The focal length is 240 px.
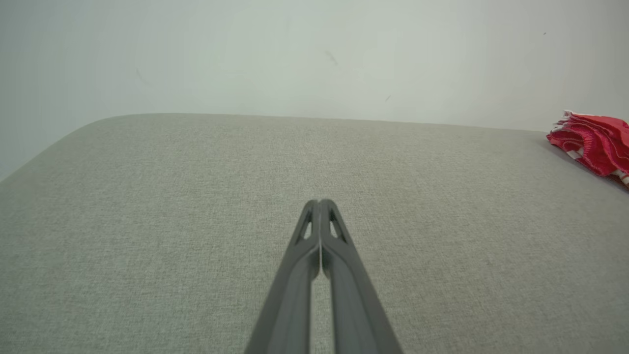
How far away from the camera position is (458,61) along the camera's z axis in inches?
23.67

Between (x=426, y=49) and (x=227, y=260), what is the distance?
2.134 ft

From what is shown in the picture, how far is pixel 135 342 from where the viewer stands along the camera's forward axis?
0.14 meters

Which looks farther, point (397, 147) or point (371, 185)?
point (397, 147)

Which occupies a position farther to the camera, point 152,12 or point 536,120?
point 536,120

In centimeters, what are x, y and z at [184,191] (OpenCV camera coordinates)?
(-13.0, 0.3, 23.5)

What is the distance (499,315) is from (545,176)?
26.8 centimetres

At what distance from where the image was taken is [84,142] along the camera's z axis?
0.32m

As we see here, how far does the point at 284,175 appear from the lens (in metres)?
0.27

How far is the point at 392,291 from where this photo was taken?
176mm

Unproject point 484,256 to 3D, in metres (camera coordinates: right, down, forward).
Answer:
(0.148, 0.061, 0.208)

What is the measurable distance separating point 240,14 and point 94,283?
540 millimetres

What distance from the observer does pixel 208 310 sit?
0.508ft

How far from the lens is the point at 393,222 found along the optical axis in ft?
0.74

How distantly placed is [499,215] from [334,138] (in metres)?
0.22

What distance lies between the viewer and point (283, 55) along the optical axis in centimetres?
54.3

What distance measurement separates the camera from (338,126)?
1.339 feet

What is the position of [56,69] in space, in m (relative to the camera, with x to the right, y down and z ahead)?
(-0.573, -0.263, 0.491)

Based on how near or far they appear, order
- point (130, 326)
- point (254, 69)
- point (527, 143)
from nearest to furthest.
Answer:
point (130, 326) → point (527, 143) → point (254, 69)

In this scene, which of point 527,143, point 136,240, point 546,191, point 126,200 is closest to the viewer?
point 136,240

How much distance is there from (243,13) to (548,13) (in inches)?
29.01

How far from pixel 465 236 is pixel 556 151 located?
37.4 cm

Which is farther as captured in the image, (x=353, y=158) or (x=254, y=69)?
(x=254, y=69)
